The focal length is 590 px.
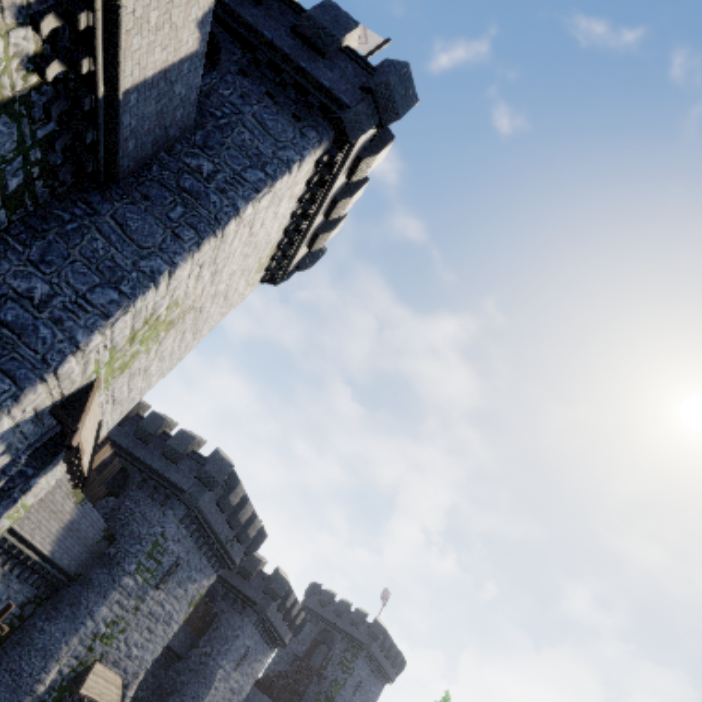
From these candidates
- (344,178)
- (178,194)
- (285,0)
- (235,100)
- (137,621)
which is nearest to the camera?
(178,194)

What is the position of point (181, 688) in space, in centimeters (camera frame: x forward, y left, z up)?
(4877, 1253, -2459)

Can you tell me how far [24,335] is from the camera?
1208cm

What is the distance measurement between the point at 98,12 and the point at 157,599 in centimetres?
3542

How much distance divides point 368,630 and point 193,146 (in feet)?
234

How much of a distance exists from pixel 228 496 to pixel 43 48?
31.4m

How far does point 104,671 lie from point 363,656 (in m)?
45.0

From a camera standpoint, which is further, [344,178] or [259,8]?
[344,178]

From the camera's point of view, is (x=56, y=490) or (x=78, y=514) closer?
(x=56, y=490)

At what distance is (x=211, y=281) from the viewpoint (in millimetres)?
17478

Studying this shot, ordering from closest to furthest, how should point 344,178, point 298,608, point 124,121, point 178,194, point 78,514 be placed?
point 124,121 < point 178,194 < point 344,178 < point 78,514 < point 298,608

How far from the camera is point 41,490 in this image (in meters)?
19.3

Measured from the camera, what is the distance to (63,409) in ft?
45.8

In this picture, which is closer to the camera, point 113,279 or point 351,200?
point 113,279

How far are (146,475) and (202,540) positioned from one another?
18.9ft

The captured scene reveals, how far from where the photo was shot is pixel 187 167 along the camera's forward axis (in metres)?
14.6

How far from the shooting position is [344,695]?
72.8 m

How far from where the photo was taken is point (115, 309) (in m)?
12.9

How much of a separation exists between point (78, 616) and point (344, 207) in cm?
2515

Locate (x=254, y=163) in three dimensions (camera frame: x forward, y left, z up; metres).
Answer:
(15.26, 2.57, 5.07)

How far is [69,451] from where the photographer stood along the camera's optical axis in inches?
576

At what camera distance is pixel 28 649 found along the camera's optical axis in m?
31.1

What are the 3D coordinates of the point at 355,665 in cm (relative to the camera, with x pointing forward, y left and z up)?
(7353, -70, -3516)
